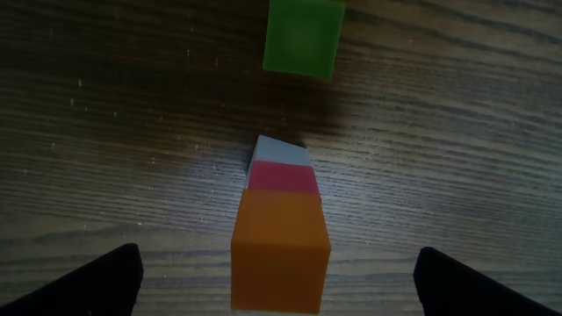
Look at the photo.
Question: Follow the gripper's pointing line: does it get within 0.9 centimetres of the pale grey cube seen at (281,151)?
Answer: no

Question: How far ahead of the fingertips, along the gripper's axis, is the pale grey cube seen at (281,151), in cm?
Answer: 4.8 centimetres

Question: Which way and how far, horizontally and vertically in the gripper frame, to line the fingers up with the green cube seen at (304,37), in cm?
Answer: right by 0.8 centimetres, up by 6.8 centimetres

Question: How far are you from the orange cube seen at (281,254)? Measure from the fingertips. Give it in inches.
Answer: 0.9 inches

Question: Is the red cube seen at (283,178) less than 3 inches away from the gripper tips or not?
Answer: yes

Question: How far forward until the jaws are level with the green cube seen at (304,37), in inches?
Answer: 1.5 inches

